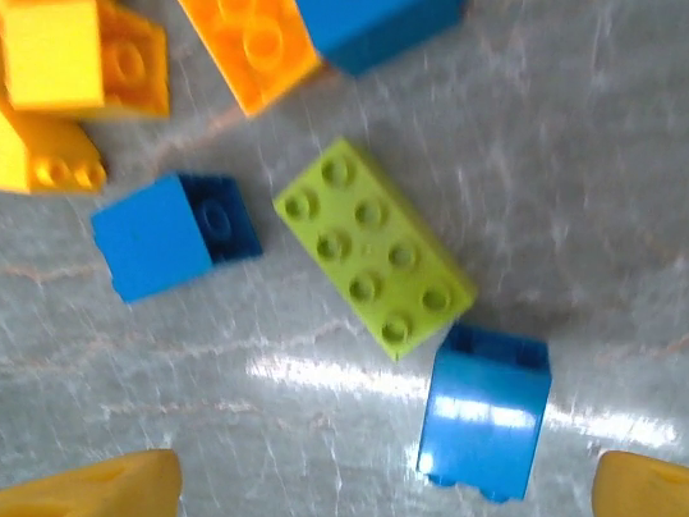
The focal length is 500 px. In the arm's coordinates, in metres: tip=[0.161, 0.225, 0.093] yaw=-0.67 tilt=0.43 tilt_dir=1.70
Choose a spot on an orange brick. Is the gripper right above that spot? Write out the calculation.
Orange brick: at (249, 26)
Where the gripper would land: (440, 391)
Gap right in the picture: about -0.063 m
Gap up in the picture: about 0.103 m
Picture right, in the arm's axes = (cos(yaw), sin(yaw)) = (cos(-0.67), sin(-0.67)) = (0.784, -0.621)
Picture up, in the arm's axes = (-sin(yaw), cos(yaw)) = (0.621, 0.784)
Move = gap right * picture right + gap up * picture up = -0.063 * (0.784, -0.621) + 0.103 * (0.621, 0.784) = (0.015, 0.120) m
New position = tip + move = (0.161, 0.225) + (0.015, 0.120) = (0.176, 0.345) m
Distance to move = sqrt(0.015^2 + 0.120^2) = 0.121 m
Lined up (within 0.02 m)? 0.121 >= 0.02, so no
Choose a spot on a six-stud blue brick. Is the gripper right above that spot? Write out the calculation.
Six-stud blue brick: at (361, 26)
Where the gripper would land: (440, 391)
Gap right in the picture: about -0.023 m
Gap up in the picture: about 0.097 m
Picture right, in the arm's axes = (cos(yaw), sin(yaw)) = (cos(-0.67), sin(-0.67)) = (0.784, -0.621)
Picture up, in the arm's axes = (-sin(yaw), cos(yaw)) = (0.621, 0.784)
Move = gap right * picture right + gap up * picture up = -0.023 * (0.784, -0.621) + 0.097 * (0.621, 0.784) = (0.042, 0.090) m
New position = tip + move = (0.161, 0.225) + (0.042, 0.090) = (0.203, 0.315) m
Distance to move = sqrt(0.042^2 + 0.090^2) = 0.099 m
Lined up (within 0.02 m)? 0.099 >= 0.02, so no
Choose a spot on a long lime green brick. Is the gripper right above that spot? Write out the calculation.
Long lime green brick: at (347, 211)
Where the gripper would land: (440, 391)
Gap right in the picture: about -0.033 m
Gap up in the picture: about 0.048 m
Picture right, in the arm's axes = (cos(yaw), sin(yaw)) = (cos(-0.67), sin(-0.67)) = (0.784, -0.621)
Picture up, in the arm's axes = (-sin(yaw), cos(yaw)) = (0.621, 0.784)
Move = gap right * picture right + gap up * picture up = -0.033 * (0.784, -0.621) + 0.048 * (0.621, 0.784) = (0.004, 0.058) m
New position = tip + move = (0.161, 0.225) + (0.004, 0.058) = (0.165, 0.283) m
Distance to move = sqrt(0.004^2 + 0.058^2) = 0.058 m
Lined up (within 0.02 m)? 0.058 >= 0.02, so no
